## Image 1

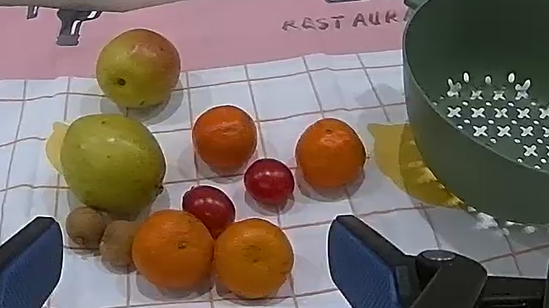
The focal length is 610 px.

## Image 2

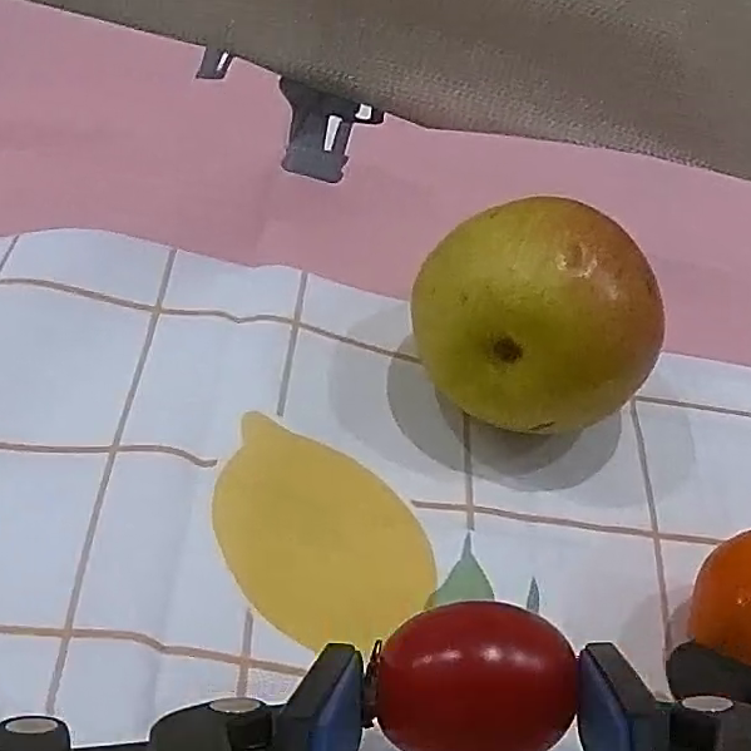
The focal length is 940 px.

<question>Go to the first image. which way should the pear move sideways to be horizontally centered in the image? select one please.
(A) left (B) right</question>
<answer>B</answer>
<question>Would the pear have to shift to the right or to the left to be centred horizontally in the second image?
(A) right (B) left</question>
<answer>B</answer>
